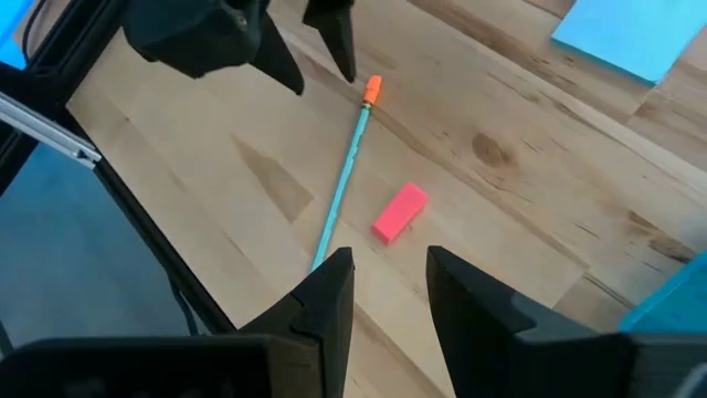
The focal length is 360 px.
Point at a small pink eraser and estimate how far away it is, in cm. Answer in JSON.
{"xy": [409, 202], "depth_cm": 27.6}
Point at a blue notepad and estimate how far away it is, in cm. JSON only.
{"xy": [636, 33], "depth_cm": 24.2}
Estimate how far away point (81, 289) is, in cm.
144.4
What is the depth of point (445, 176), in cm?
27.4
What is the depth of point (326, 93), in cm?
32.1
